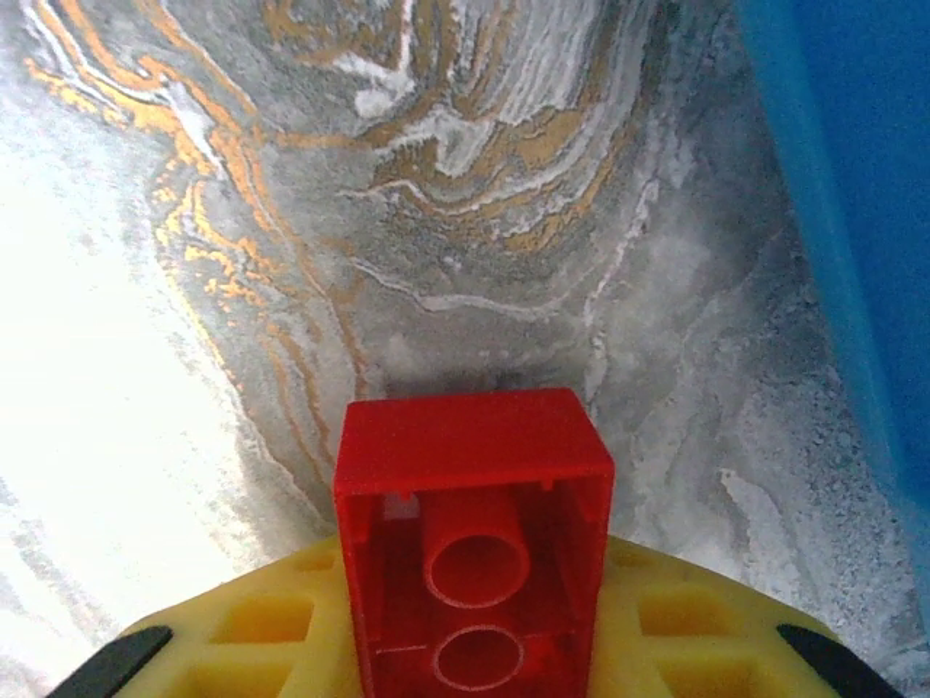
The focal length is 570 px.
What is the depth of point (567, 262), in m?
0.083
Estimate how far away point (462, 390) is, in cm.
8.8
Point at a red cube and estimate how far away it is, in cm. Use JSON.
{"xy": [472, 498], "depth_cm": 6.9}
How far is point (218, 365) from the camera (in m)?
0.080
